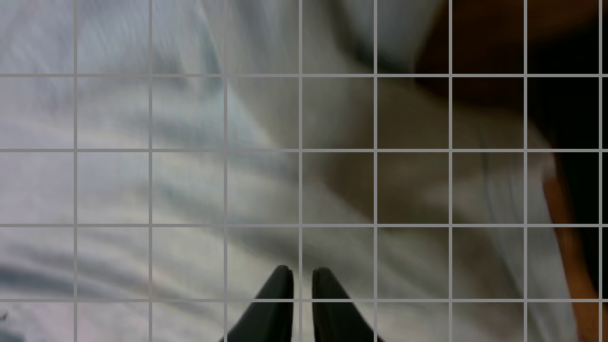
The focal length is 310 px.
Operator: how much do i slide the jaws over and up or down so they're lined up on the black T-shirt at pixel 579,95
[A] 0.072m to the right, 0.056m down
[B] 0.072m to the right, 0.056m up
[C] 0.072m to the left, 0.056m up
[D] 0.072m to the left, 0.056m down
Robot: [B]
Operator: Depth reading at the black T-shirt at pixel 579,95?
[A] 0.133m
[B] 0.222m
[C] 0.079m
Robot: [C]
